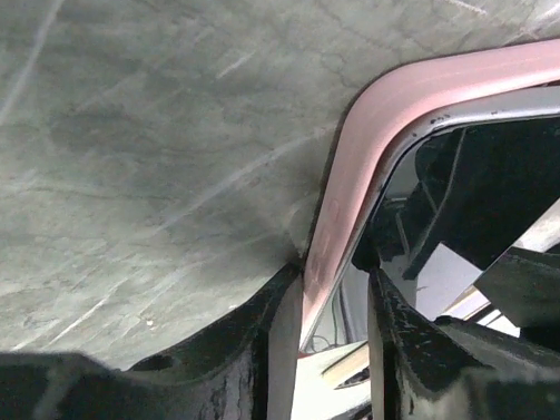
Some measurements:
In terms of distance to the camera, which is greater: point (46, 6) or point (97, 284)?

Point (97, 284).

How much distance separates the camera from point (121, 124)? A rough figure will do.

Around 0.08 m.

Please report the distance between the lens and point (178, 289). A rough figure will do.

It's 0.13 m away.

Of point (149, 28) and point (548, 82), which is a longer way from the camera?

Point (548, 82) is farther.

From this vantage point, how far off is point (195, 340)? A rough figure will do.

That's 0.09 m.

